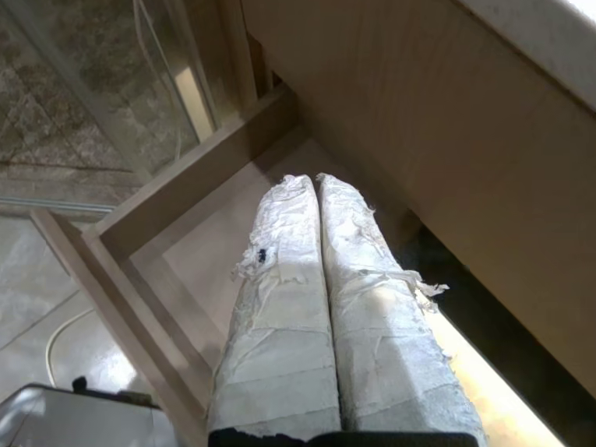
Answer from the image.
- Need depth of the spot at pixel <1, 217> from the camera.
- 1.116 m
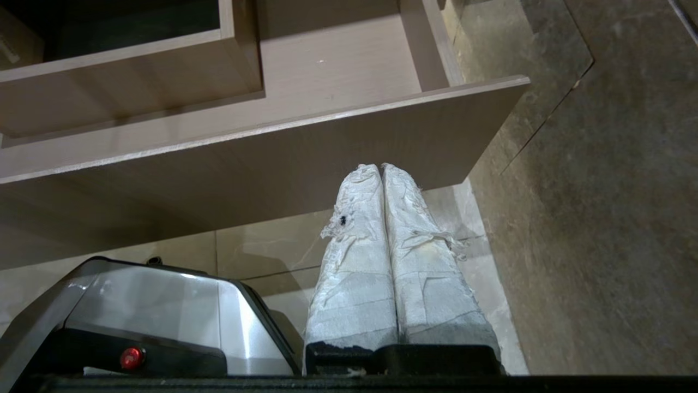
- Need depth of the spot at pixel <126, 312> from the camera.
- 0.500 m
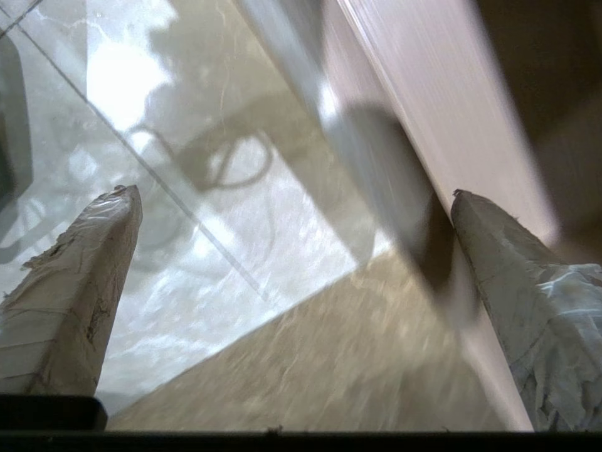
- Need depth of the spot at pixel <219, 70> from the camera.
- 0.512 m
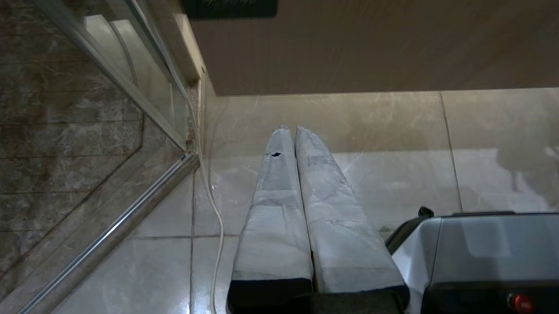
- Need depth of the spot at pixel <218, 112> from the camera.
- 0.789 m
